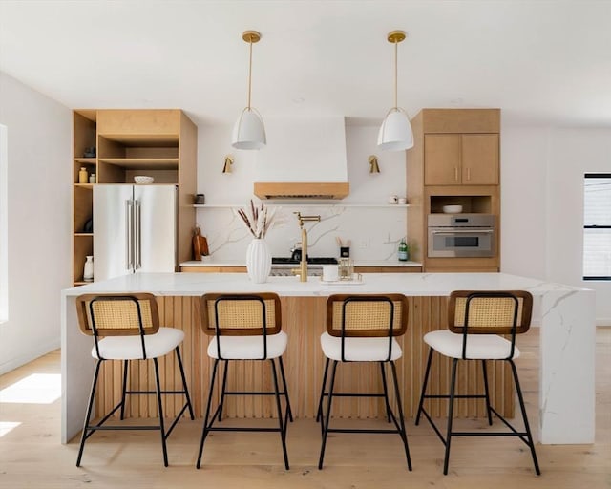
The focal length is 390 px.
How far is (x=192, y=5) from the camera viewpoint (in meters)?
2.34

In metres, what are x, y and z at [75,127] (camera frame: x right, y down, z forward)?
(-2.55, -1.30, 4.35)

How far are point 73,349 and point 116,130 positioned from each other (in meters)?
2.79

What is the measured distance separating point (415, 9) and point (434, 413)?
2.51 metres

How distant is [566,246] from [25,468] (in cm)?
577

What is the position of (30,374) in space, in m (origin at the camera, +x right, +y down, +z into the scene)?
(-2.34, 1.11, 3.33)

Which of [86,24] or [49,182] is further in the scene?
[49,182]

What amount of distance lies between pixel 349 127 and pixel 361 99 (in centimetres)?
93

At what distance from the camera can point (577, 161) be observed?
16.4 feet

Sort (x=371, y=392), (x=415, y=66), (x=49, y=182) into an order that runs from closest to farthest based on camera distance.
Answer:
(x=371, y=392) → (x=415, y=66) → (x=49, y=182)

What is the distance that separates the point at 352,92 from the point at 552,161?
118 inches

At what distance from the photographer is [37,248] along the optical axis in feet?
12.5

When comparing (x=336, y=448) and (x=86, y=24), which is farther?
(x=86, y=24)

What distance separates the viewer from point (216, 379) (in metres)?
2.46

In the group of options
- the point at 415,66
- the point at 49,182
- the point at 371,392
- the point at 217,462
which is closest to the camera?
the point at 217,462

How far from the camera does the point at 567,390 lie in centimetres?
219

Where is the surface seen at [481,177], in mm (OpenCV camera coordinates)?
(1895, -724, 4207)

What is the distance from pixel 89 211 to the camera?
456 centimetres

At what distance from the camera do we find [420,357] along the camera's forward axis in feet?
8.13

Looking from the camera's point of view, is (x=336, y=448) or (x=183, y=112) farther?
(x=183, y=112)

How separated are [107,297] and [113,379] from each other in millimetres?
876

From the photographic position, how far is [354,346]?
1990 mm

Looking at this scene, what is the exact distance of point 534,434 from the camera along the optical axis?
2326mm
